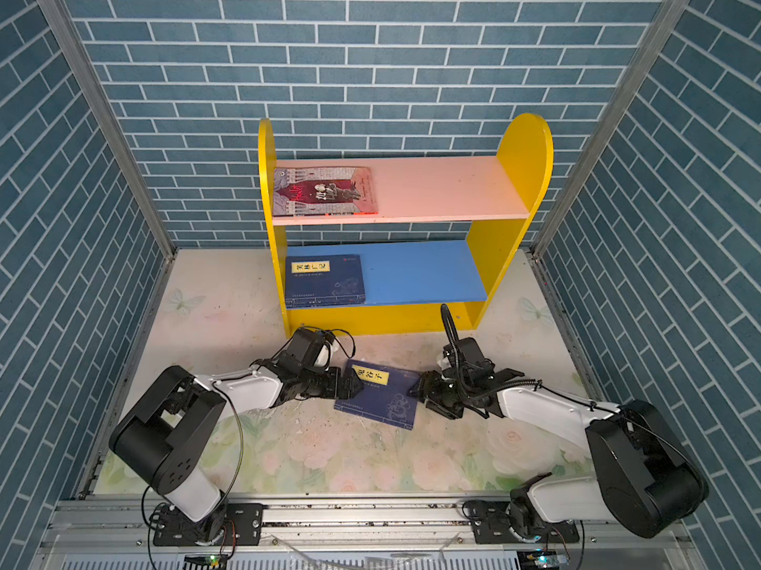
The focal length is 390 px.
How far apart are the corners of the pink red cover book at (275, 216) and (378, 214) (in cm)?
19.5
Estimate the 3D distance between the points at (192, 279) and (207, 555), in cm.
72.3
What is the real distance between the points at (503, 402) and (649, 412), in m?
0.199
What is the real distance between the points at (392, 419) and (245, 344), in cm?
42.2
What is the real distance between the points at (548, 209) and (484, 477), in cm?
80.4
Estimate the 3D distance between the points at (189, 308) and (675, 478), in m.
1.059
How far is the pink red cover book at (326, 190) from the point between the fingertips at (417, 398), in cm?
51.7
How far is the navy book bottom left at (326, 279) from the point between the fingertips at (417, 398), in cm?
35.3
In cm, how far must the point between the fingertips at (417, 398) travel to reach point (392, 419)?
7.7
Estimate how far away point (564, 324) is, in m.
1.130
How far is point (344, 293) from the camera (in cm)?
91.7
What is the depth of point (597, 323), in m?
1.007
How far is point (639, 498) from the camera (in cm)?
42.6
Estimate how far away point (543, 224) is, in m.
1.215
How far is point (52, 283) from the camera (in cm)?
77.1
